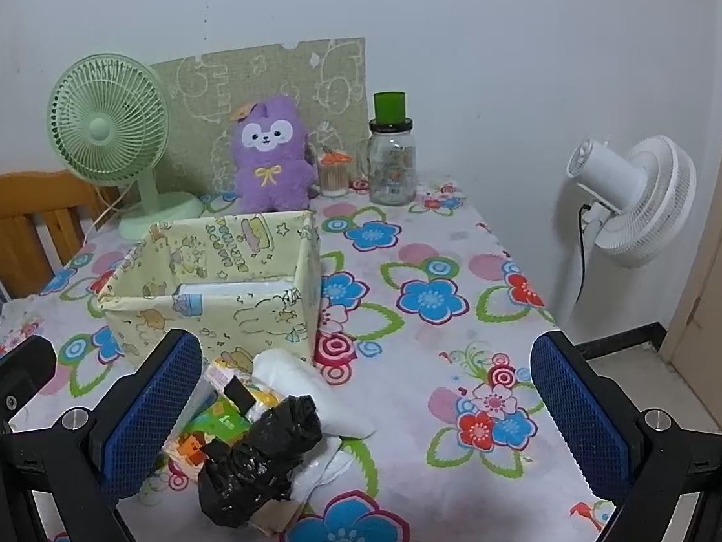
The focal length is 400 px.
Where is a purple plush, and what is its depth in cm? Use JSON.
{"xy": [272, 159], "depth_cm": 66.0}
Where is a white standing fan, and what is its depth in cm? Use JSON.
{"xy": [634, 198], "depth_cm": 66.6}
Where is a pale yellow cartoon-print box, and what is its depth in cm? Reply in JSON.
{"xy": [214, 301], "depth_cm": 30.9}
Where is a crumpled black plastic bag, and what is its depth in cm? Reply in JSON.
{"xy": [256, 462], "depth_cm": 21.9}
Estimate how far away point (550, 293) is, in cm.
101.2
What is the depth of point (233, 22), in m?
0.661
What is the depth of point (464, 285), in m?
0.469
